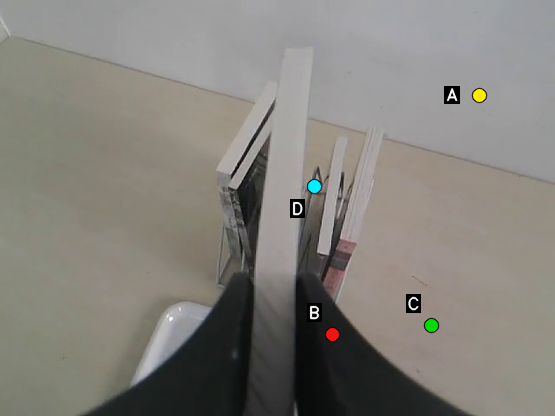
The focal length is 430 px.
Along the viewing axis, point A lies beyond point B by 514 millimeters.
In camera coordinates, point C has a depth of 547 millimeters.
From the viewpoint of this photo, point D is 678 millimeters away.
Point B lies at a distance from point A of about 603 millimeters.
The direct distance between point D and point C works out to 259 millimeters.
